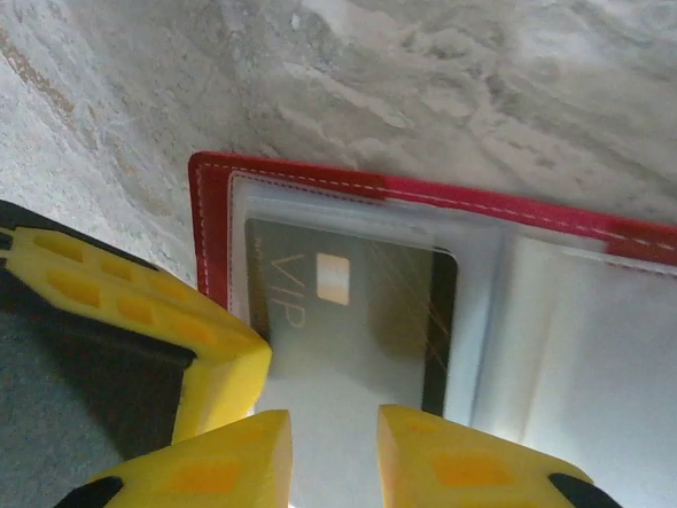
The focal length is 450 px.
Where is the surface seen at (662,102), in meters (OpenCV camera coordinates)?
(0.050, -0.023, 0.069)

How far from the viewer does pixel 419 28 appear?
8.5 cm

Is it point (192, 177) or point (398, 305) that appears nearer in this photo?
point (398, 305)

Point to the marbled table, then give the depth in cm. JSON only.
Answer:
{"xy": [477, 75], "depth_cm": 8.2}

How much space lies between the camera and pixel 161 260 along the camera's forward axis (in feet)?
0.50

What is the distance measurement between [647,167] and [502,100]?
0.086 ft

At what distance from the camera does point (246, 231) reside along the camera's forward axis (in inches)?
4.61

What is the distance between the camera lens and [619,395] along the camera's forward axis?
0.270 ft

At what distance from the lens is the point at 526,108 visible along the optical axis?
3.13 inches

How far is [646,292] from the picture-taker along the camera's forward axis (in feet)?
0.25

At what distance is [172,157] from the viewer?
5.25 inches

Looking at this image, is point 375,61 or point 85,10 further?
point 85,10

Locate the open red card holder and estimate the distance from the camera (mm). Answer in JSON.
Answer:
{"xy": [208, 212], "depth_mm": 125}

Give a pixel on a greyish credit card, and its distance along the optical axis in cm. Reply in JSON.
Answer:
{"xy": [351, 315], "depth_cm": 10.5}

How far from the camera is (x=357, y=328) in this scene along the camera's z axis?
105mm

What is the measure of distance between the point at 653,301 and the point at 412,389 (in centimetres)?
5.0

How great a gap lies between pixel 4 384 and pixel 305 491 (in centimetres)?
9.6

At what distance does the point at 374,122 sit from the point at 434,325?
0.04 metres

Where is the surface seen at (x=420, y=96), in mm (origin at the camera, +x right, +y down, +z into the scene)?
(16, -31, 89)

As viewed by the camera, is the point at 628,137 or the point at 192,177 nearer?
the point at 628,137
